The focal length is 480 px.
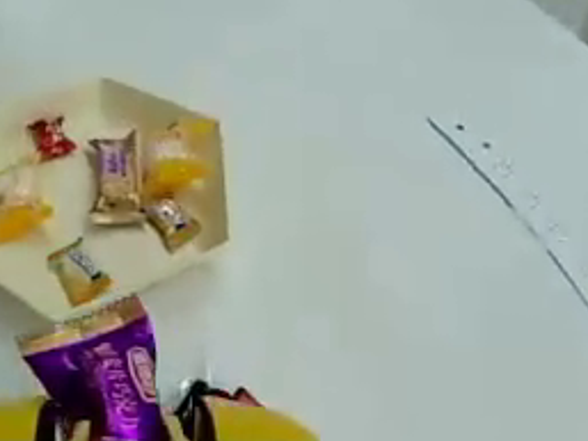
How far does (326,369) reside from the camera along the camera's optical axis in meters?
0.290

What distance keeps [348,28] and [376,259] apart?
0.347 m

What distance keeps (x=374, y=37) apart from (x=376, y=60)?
0.056 m

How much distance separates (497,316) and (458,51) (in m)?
0.398

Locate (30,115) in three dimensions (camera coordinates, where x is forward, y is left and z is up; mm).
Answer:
(340, 209, 86)

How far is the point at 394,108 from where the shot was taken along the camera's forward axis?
0.481m

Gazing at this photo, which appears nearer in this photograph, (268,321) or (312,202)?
(268,321)

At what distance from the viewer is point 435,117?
19.23 inches

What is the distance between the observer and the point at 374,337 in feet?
1.025

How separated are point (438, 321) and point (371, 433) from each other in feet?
0.320

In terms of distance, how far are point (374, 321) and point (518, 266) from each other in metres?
0.157

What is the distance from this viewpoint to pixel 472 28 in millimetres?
673

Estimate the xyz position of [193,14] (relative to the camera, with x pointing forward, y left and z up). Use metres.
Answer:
(0.528, 0.109, 0.245)

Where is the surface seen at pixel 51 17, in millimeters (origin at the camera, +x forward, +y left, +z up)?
(479, 274, 245)

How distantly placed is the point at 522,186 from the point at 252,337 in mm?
320

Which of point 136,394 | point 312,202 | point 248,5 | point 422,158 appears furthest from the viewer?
point 248,5

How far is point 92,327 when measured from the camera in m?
0.135

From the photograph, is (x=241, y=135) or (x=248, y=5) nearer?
(x=241, y=135)

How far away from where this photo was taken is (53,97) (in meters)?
0.348

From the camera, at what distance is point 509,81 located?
58.9 centimetres

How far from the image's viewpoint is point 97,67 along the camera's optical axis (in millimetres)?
429

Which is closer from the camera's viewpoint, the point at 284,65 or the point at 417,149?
the point at 417,149

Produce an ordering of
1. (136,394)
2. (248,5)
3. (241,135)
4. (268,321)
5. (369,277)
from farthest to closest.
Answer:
(248,5) → (241,135) → (369,277) → (268,321) → (136,394)
